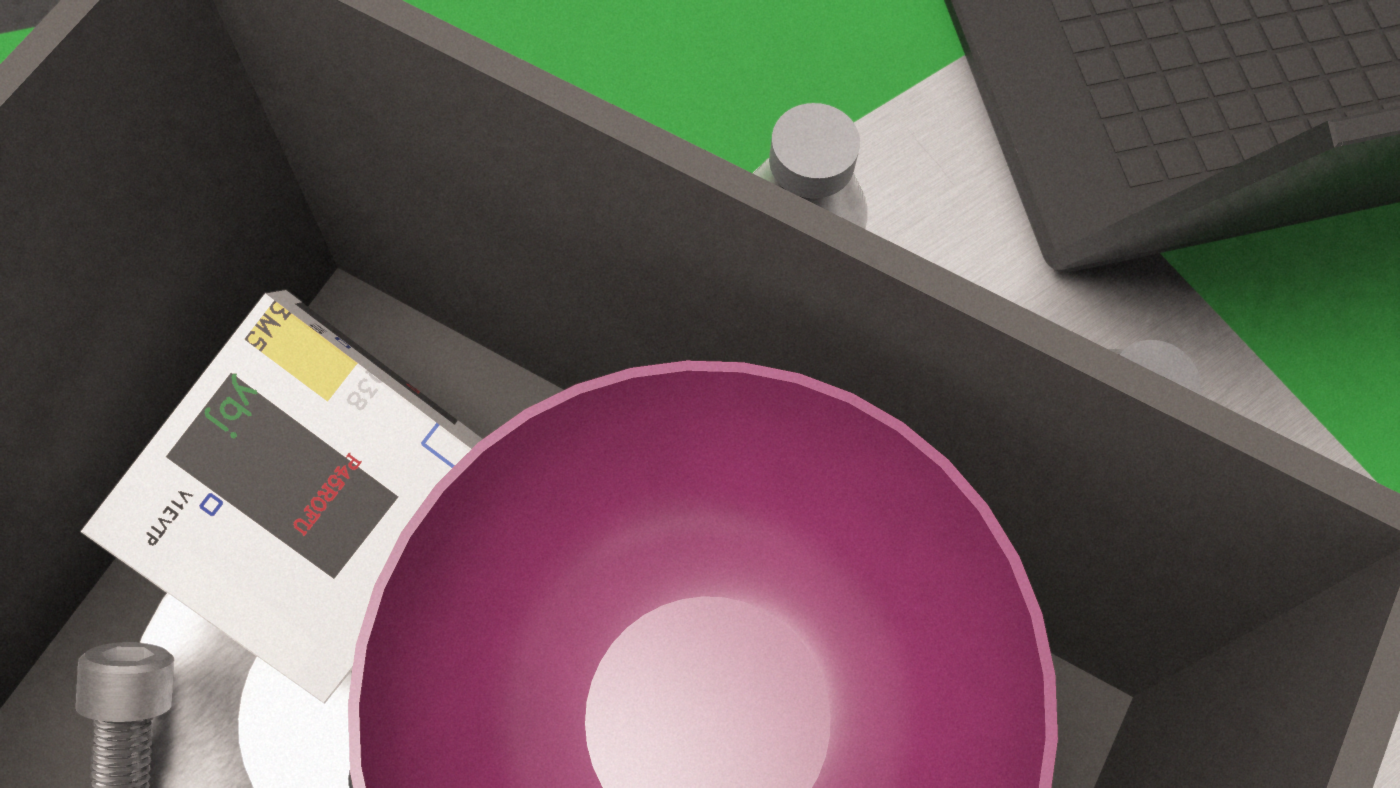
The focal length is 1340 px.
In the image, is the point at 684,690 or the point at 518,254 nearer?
the point at 684,690

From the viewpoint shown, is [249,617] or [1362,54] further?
[1362,54]

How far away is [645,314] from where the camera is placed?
0.463 meters

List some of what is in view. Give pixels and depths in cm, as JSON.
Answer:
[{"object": "box", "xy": [282, 490], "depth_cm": 45.9}]

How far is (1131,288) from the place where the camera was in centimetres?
60.7

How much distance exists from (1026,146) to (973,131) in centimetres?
2.9

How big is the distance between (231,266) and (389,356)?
3.36 inches

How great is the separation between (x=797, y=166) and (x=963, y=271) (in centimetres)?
18.0

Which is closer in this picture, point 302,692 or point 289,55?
point 289,55

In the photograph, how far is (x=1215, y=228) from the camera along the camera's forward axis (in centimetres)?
56.3

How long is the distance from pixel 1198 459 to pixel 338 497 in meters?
0.277

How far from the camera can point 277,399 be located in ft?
1.494

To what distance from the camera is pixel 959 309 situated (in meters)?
0.353

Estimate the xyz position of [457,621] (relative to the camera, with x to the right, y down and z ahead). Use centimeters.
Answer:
(-7.0, 6.6, 39.0)

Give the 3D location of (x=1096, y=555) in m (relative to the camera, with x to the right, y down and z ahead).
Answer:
(0.129, 0.053, 0.438)

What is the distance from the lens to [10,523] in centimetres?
46.7

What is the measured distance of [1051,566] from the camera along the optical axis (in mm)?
464

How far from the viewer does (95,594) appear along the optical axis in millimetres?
537
